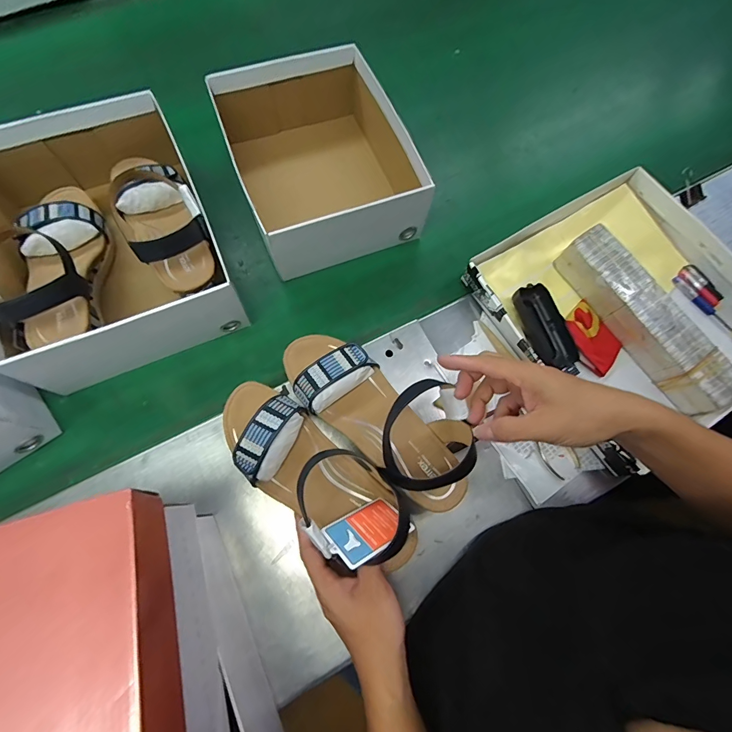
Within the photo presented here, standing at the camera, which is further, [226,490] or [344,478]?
[226,490]

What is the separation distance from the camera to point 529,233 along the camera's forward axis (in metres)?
0.52

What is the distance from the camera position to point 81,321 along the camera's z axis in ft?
1.35

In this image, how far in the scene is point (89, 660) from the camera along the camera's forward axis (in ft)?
0.66

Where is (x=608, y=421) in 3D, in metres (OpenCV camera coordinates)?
(0.187, 0.043, 0.300)

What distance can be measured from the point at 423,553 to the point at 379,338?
257 mm

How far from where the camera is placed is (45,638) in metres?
0.20

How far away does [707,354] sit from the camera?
0.46 m

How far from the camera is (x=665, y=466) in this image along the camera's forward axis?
0.32 m

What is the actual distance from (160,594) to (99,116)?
56.1 centimetres

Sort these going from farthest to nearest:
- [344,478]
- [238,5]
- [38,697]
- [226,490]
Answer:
[238,5]
[226,490]
[344,478]
[38,697]

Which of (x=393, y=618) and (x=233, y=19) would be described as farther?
(x=233, y=19)

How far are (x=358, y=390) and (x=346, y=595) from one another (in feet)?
0.66

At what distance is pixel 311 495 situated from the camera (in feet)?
1.29

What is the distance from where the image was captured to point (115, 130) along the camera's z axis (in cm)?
50.4

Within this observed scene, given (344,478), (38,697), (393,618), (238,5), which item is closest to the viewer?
(38,697)

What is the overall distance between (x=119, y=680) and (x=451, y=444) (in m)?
0.30

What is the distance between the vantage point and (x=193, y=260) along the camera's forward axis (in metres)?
0.45

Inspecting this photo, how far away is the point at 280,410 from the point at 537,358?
298 mm

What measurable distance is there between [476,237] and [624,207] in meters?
0.22

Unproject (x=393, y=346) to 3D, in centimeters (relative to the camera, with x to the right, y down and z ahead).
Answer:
(3.5, -2.5, 49.9)

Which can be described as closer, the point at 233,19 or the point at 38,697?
the point at 38,697

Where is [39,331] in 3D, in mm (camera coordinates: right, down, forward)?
(-337, -35, 402)
